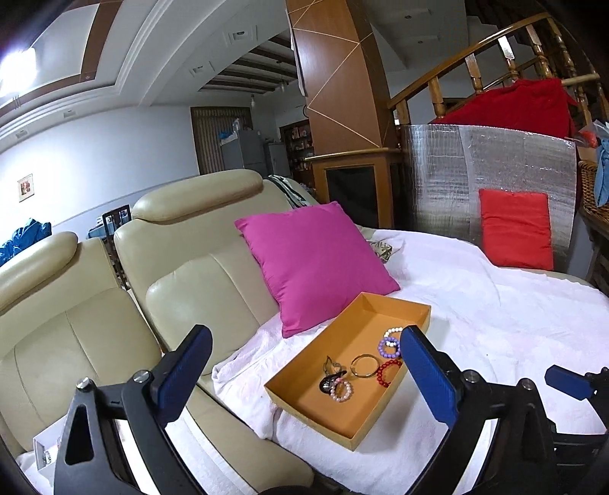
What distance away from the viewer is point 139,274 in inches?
22.22

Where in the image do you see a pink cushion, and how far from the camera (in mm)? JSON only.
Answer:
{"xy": [315, 263], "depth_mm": 616}

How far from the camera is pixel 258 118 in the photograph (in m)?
4.808

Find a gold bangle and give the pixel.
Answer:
(364, 365)

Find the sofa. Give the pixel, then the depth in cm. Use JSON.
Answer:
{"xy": [198, 297], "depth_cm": 56.7}

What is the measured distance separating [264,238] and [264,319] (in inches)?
8.93

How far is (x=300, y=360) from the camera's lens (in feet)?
1.489

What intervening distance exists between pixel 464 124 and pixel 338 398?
123.9 centimetres

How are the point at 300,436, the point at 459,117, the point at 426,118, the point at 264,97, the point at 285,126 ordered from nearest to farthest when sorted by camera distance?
the point at 300,436 → the point at 459,117 → the point at 426,118 → the point at 264,97 → the point at 285,126

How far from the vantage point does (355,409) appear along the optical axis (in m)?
0.358

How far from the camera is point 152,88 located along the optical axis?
7.214ft

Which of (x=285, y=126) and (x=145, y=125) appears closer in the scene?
(x=145, y=125)

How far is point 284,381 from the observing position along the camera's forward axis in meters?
0.423

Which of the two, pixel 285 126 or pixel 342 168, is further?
pixel 285 126

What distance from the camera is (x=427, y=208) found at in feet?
3.689

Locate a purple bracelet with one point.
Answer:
[389, 347]

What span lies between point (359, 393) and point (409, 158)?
1.128 meters

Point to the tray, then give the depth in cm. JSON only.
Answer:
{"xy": [315, 413], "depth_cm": 36.8}

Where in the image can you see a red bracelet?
[388,372]

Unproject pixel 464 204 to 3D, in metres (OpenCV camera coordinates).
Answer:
(0.835, -0.295, 0.979)

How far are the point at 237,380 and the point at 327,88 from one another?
4.192ft

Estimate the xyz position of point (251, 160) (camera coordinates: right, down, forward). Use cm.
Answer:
(-101.5, -195.6, 414.0)

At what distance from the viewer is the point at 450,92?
110.97 inches
